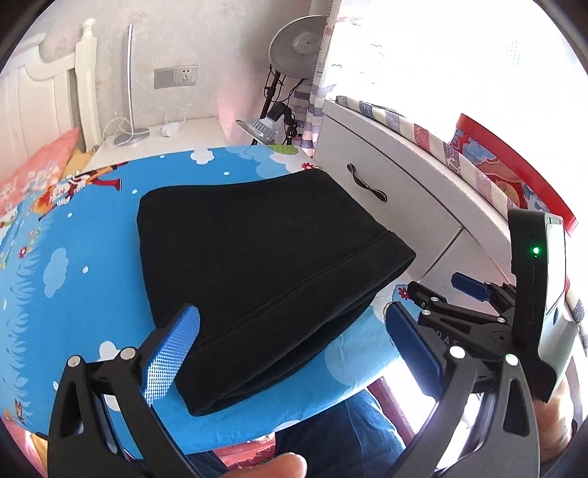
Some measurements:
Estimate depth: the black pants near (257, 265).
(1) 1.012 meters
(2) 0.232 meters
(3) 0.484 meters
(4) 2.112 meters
2
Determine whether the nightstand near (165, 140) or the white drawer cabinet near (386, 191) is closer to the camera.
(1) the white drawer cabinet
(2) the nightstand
1
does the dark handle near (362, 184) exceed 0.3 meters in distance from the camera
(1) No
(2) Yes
2
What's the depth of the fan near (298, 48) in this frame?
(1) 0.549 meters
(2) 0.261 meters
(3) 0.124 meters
1
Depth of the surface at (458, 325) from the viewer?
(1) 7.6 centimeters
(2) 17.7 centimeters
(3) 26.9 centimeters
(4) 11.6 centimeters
4
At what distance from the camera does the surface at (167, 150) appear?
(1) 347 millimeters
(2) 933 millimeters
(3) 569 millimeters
3
